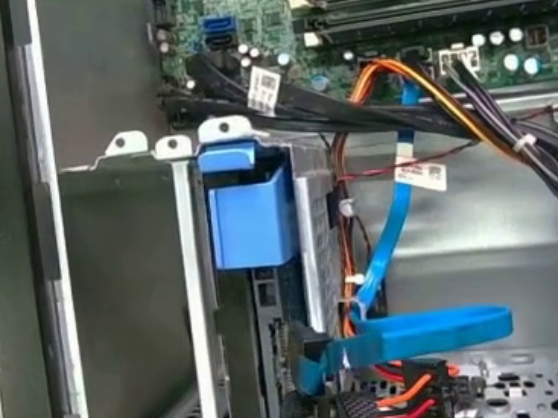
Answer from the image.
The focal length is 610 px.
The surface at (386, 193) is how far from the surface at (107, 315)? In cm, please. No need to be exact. 16 centimetres
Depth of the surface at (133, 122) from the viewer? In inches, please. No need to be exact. 11 inches
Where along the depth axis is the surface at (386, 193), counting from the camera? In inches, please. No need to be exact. 13 inches
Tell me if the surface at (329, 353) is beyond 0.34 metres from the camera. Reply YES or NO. NO
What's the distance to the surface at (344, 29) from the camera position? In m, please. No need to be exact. 0.30 metres
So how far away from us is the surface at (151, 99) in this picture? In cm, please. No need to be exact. 31 centimetres
